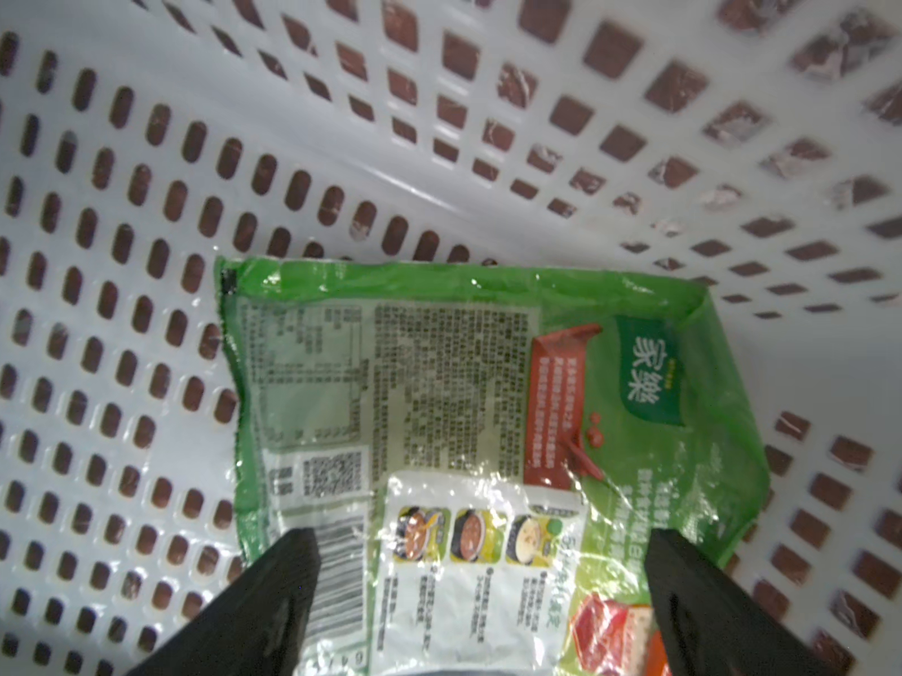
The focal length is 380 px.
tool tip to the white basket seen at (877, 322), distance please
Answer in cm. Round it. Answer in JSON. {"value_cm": 10}
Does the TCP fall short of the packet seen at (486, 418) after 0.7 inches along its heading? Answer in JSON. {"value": true}
